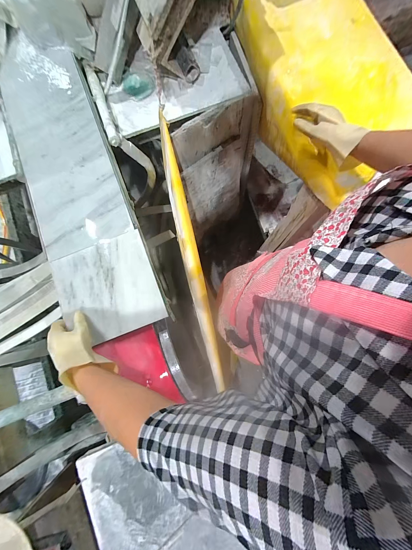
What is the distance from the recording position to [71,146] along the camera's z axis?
54.5 cm

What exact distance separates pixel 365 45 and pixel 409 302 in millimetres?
814

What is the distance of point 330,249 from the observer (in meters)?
0.190

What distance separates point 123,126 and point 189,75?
0.756 ft

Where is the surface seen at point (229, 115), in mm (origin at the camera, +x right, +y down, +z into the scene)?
(69, -474, 672)

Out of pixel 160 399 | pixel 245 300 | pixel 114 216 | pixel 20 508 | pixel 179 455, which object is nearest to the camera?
pixel 179 455

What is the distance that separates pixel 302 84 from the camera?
597 millimetres

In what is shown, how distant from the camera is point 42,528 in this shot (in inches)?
19.33

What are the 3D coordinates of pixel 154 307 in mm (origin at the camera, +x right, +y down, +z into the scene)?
(-105, 68, 446)

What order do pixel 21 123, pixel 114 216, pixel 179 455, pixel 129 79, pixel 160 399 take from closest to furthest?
pixel 179 455 → pixel 160 399 → pixel 114 216 → pixel 21 123 → pixel 129 79

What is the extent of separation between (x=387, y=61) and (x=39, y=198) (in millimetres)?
910

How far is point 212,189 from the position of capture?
88.0cm

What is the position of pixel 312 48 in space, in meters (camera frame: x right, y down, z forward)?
(0.281, -0.598, 0.603)

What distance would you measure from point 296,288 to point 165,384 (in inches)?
14.68

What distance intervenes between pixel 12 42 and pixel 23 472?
1.236 meters

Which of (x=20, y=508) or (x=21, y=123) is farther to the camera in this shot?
(x=20, y=508)

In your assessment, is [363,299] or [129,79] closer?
[363,299]

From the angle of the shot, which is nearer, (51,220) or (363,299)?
(363,299)

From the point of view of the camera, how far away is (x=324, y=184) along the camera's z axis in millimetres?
525

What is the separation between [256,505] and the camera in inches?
5.10

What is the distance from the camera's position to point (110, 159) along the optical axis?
0.535m

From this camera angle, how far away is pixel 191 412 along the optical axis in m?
0.220

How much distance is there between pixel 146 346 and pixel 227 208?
0.837 m
